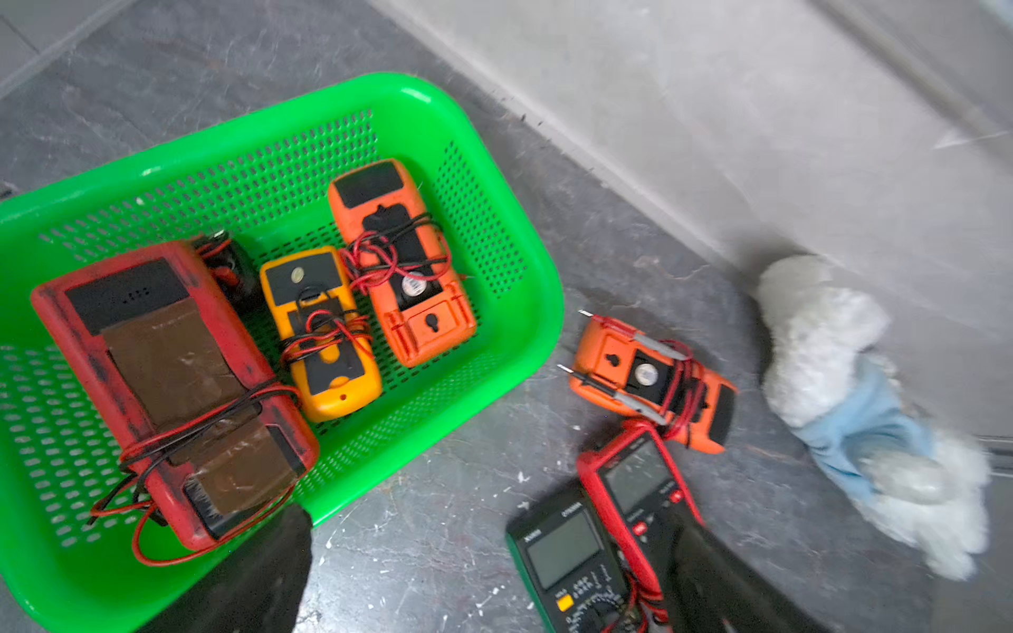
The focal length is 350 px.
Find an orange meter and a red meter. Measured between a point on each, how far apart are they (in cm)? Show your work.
Orange meter: at (395, 256), depth: about 30.2 cm
Red meter: at (631, 478), depth: about 32.5 cm
Gap across the image: about 28.1 cm
Depth gap = 32.5 - 30.2 = 2.3 cm
Distance = sqrt(gap across the image^2 + depth gap^2) = sqrt(28.1^2 + 2.3^2) = 28.2 cm
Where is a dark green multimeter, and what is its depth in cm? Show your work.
Pixel: (557, 539)
Edge pixels: (529, 593), (614, 552)
Span in the image = sqrt((614 - 529)^2 + (593 - 552)^2) = 94 px
True span: about 8.5 cm
Depth = focal length * true span / span in the image = 350 * 8.5 / 94 = 31.6 cm
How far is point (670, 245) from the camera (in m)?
0.44
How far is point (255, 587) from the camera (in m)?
0.07
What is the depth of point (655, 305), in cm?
42.2
